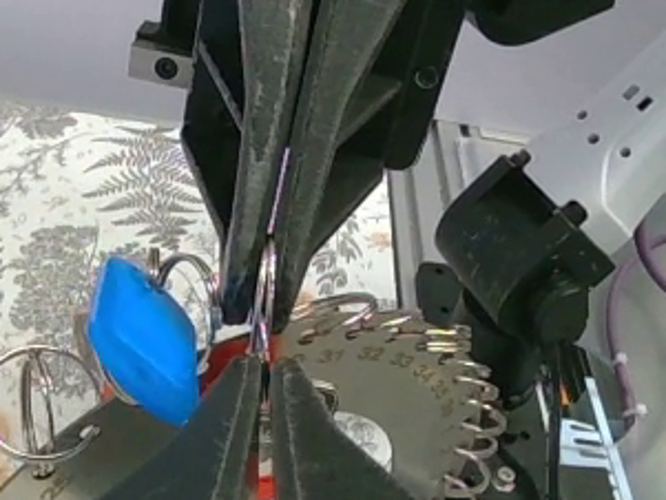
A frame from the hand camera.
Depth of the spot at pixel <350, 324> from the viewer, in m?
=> About 0.180 metres from the camera.
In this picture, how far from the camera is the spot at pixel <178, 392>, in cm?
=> 13.1 centimetres or so.
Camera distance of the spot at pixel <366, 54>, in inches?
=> About 6.5 inches.
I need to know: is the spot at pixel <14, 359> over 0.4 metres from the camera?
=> Yes.
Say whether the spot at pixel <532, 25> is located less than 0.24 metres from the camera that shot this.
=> No.
